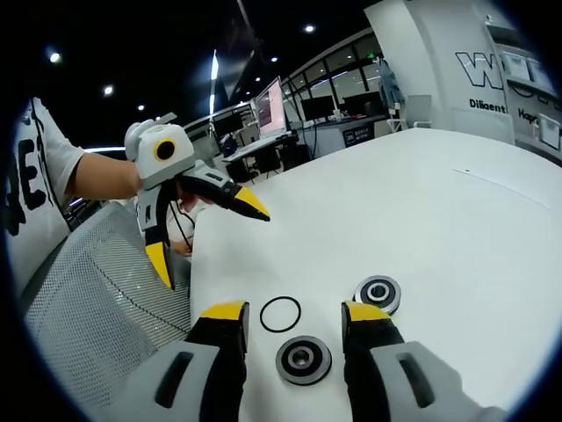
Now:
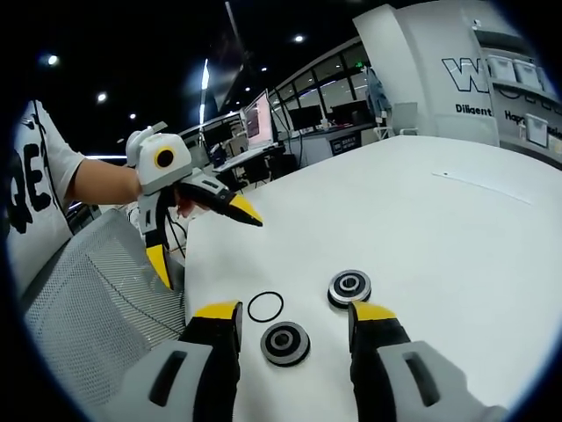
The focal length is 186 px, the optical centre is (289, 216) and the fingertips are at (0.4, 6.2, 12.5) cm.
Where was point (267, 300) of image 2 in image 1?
[282, 306]
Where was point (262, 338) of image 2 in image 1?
[278, 354]
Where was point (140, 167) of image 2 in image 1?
[140, 160]
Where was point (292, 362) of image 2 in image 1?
[311, 382]
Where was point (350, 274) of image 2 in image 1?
[379, 281]
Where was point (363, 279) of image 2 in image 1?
[394, 287]
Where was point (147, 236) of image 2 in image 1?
[147, 232]
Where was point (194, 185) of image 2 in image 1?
[197, 177]
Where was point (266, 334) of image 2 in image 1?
[282, 349]
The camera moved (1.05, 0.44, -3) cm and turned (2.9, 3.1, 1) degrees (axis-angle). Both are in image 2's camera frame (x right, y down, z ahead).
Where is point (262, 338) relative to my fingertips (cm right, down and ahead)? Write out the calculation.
Same point in image 1: (278, 354)
Lens distortion: too large to triangulate
Depth ~ 13.9 cm
Right of the camera ~ -2.3 cm
Down from the camera ~ 10.9 cm
Offset = (right, down, depth) - fingertips = (-2.3, 10.9, 13.9) - (0.4, 6.2, 12.5) = (-2.7, 4.7, 1.4) cm
Would the fingertips close on that exact spot? no
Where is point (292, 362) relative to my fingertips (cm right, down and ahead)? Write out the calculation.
Same point in image 1: (311, 382)
Lens distortion: too large to triangulate
Depth ~ 12.0 cm
Right of the camera ~ 0.3 cm
Down from the camera ~ 12.1 cm
Offset = (right, down, depth) - fingertips = (0.3, 12.1, 12.0) - (0.4, 6.2, 12.5) = (-0.1, 5.9, -0.5) cm
Would the fingertips close on that exact spot? no
